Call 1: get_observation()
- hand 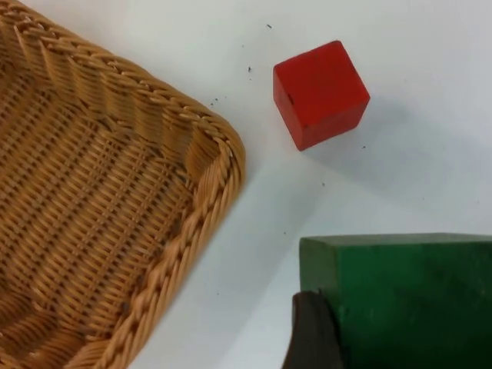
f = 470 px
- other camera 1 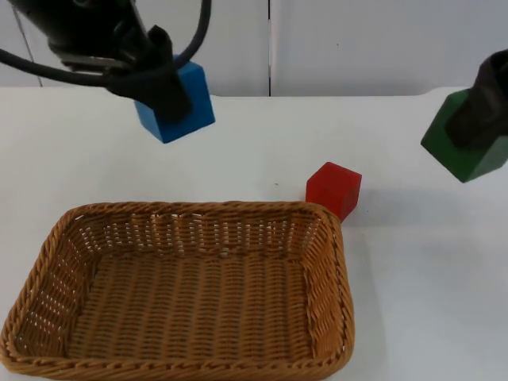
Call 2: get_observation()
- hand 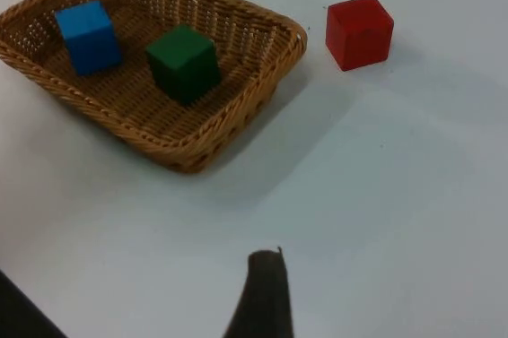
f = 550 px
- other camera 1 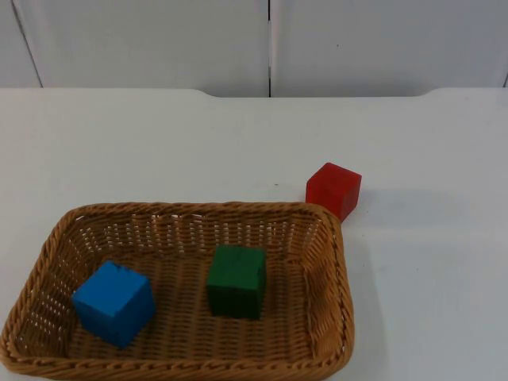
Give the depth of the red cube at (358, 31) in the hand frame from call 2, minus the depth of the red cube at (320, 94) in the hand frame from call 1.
8.5 inches
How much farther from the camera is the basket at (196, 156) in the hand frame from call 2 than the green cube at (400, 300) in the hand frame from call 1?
14.2 inches
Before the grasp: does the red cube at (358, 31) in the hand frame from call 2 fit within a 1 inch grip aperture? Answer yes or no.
No
